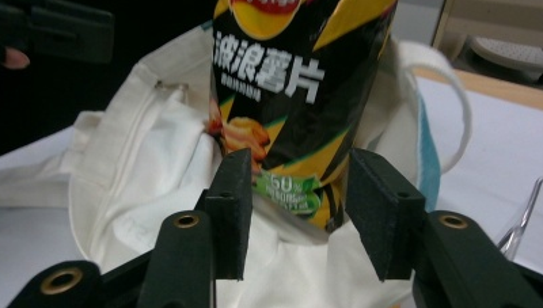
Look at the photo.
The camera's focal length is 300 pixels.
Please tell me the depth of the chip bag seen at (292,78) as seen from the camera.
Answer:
About 18 centimetres from the camera.
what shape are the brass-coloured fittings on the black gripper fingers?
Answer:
They're round, like small rings with a hole in the middle.
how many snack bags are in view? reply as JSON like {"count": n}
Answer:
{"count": 1}
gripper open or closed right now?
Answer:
open
